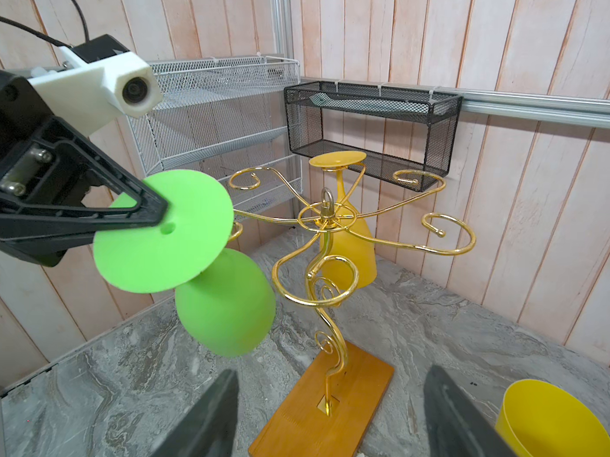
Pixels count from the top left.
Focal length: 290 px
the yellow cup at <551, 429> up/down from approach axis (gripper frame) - Down: 23 centimeters
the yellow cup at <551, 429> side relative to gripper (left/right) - Right
